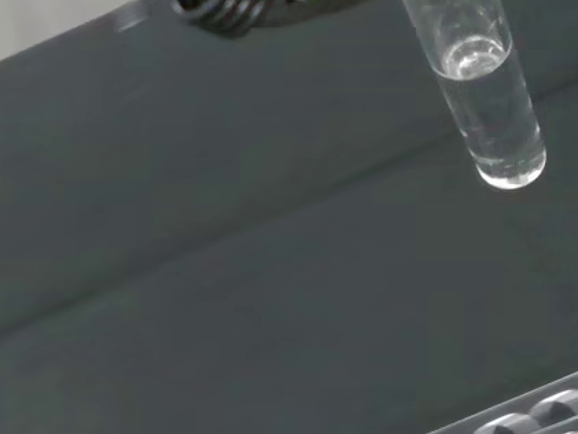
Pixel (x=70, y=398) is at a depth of 19.6 inches.
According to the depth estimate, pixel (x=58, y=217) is 23.9 inches from the camera.
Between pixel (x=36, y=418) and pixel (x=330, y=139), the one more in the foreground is pixel (x=36, y=418).
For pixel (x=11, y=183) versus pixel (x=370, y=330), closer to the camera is pixel (x=370, y=330).
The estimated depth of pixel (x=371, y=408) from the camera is 17.4 inches.
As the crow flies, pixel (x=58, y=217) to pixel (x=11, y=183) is 2.8 inches.
